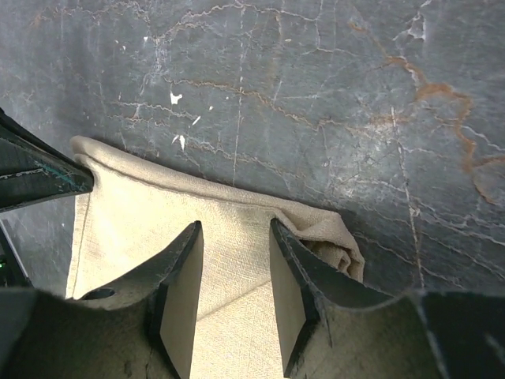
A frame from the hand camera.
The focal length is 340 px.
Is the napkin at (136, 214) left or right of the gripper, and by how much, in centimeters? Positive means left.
6.8
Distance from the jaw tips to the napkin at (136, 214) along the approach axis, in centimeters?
5.2
